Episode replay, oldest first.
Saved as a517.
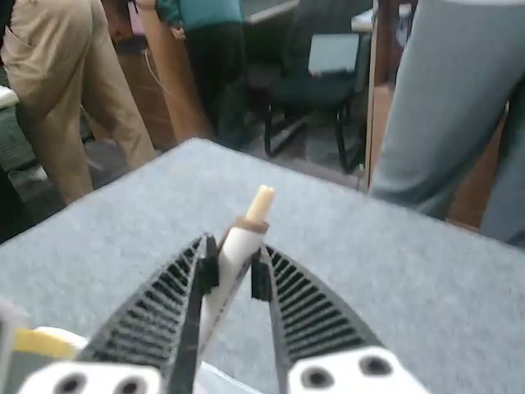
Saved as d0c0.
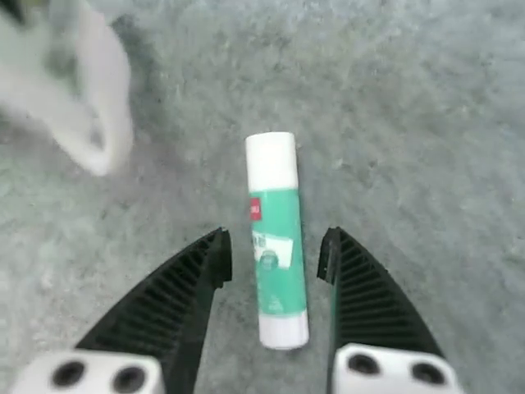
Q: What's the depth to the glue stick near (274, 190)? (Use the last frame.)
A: About 5.7 inches.
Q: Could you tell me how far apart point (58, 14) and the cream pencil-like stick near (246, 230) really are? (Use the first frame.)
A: About 48.0 inches.
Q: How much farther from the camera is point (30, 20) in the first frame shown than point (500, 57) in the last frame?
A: 36.2 inches.
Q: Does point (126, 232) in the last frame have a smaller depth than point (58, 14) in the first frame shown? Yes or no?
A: Yes.
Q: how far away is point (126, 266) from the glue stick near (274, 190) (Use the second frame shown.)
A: About 3.3 inches.
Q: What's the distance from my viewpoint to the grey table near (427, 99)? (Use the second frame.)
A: About 5.8 inches.
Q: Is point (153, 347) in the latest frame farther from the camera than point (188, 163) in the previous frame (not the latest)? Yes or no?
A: No.
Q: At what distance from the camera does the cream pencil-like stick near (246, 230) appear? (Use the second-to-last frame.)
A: About 5.2 inches.
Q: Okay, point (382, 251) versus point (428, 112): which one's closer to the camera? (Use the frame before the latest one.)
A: Point (382, 251).
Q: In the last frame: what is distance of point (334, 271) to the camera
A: About 4.6 inches.
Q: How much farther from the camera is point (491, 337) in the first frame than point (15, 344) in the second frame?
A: 7.1 inches.
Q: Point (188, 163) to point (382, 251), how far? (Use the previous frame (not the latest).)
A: About 15.1 inches.
